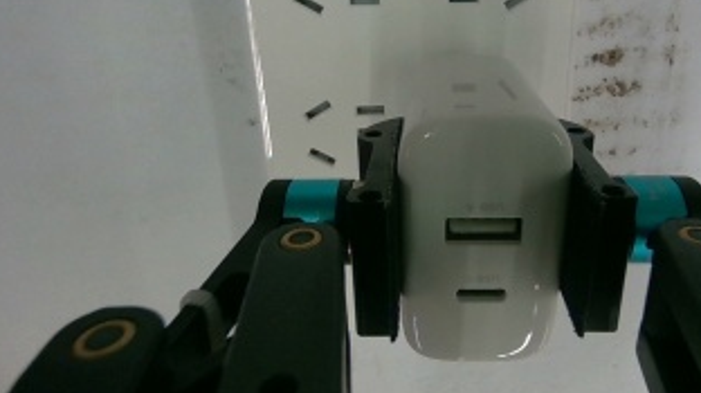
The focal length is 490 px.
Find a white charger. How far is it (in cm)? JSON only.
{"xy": [484, 160], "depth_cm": 8.4}
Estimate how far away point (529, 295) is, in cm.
9.2
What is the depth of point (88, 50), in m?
0.154
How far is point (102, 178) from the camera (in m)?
0.168
